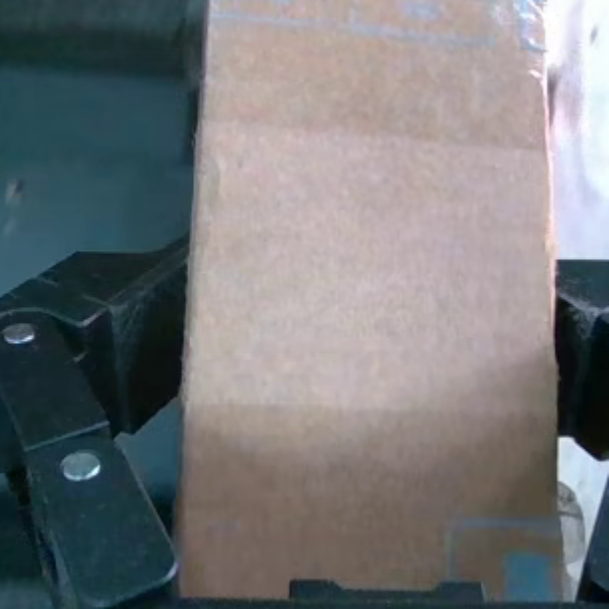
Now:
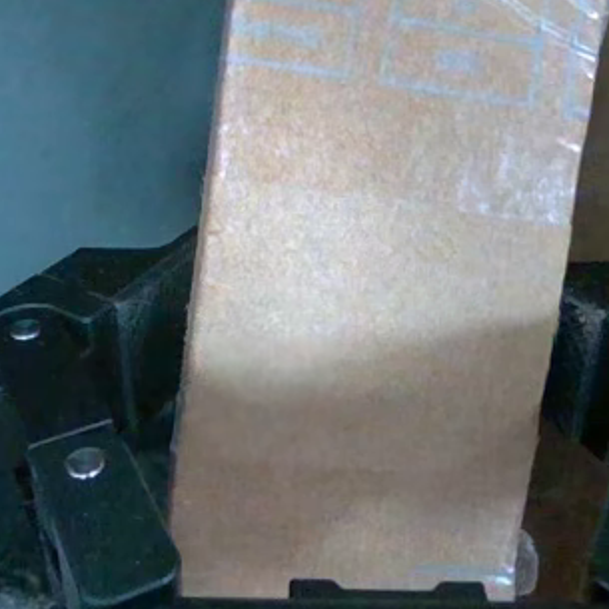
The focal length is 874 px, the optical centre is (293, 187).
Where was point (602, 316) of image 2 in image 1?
on the gripper
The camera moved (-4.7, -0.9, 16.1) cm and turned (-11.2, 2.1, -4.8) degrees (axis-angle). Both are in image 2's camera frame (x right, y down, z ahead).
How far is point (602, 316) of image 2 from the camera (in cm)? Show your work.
In image 1: it moves with the camera, so can't triangulate
Estimated depth: about 11.9 cm
